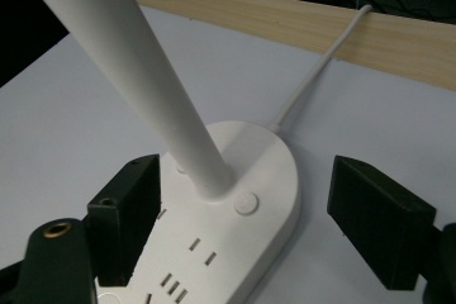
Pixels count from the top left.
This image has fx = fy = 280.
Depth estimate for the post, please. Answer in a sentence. Its depth is about 10.5 centimeters.
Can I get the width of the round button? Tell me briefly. roughly 1.3 centimeters
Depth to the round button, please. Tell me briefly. Somewhere near 15.7 centimeters.
